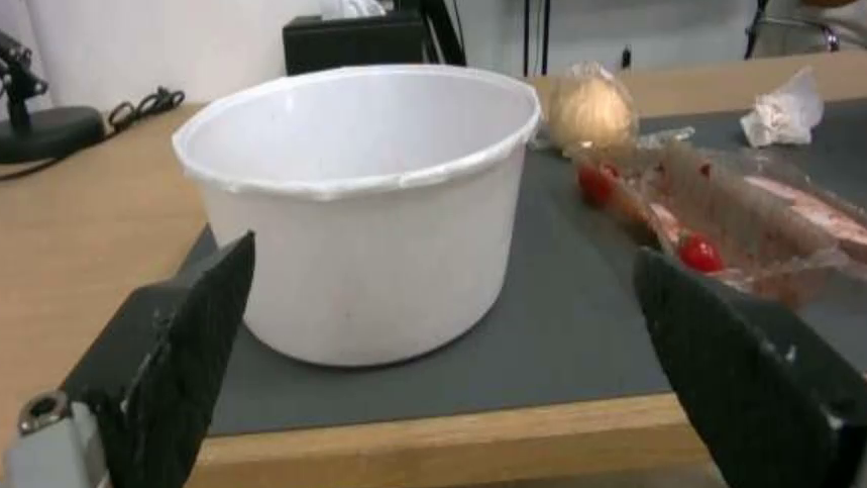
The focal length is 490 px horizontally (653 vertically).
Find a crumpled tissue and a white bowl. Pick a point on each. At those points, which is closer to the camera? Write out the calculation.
Crumpled tissue: pixel (785, 108), depth ≈ 50.0 cm
White bowl: pixel (363, 201), depth ≈ 23.6 cm
Comparison: 23.6 < 50.0
Closer: white bowl
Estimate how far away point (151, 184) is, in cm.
54.3
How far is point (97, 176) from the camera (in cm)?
57.1
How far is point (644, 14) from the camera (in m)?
2.844
